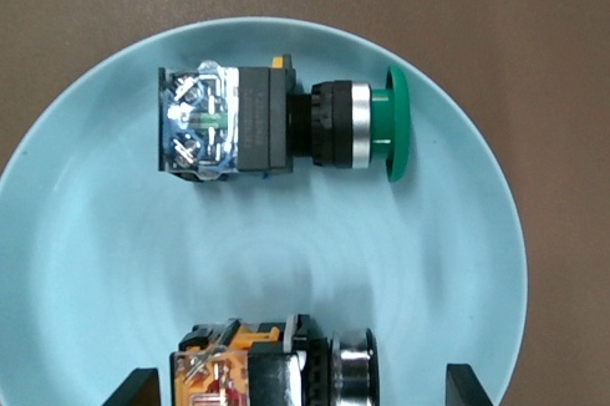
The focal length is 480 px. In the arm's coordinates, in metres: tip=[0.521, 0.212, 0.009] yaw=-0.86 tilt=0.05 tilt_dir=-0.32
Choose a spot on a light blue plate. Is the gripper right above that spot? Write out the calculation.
Light blue plate: at (85, 262)
Spot straight below the gripper: (305, 375)
Offset right in the picture ≈ -0.079 m
Offset up in the picture ≈ 0.038 m
Picture right, in the arm's axes = (cos(yaw), sin(yaw)) = (cos(-0.86), sin(-0.86)) = (0.652, -0.758)
Picture up, in the arm's axes = (-sin(yaw), cos(yaw)) = (0.758, 0.652)
Move = offset right · picture right + offset up · picture up = -0.079 · (0.652, -0.758) + 0.038 · (0.758, 0.652) = (-0.023, 0.085) m
Target = tip + move = (0.521, 0.212) + (-0.023, 0.085) = (0.498, 0.297) m
Length of the move = √((-0.023)² + 0.085²) = 0.088 m
Lined up (within 0.02 m)? 0.088 ≥ 0.02, so no
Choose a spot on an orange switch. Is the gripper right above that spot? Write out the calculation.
Orange switch: at (263, 395)
Spot straight below the gripper: (305, 375)
Offset right in the picture ≈ -0.013 m
Offset up in the picture ≈ 0.000 m
Picture right, in the arm's axes = (cos(yaw), sin(yaw)) = (cos(-0.86), sin(-0.86)) = (0.652, -0.758)
Picture up, in the arm's axes = (-sin(yaw), cos(yaw)) = (0.758, 0.652)
Move = offset right · picture right + offset up · picture up = -0.013 · (0.652, -0.758) + 0.000 · (0.758, 0.652) = (-0.008, 0.010) m
Target = tip + move = (0.521, 0.212) + (-0.008, 0.010) = (0.513, 0.222) m
Length of the move = √((-0.008)² + 0.010²) = 0.013 m
Lined up (within 0.02 m)? 0.013 < 0.02, so yes
